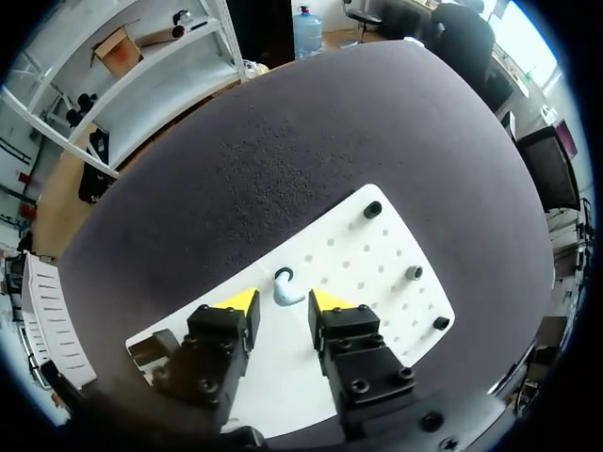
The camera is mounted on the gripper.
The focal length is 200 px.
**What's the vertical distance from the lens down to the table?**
The camera is at 6.0in.

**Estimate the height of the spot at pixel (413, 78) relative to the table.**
Its height is 0.0in.

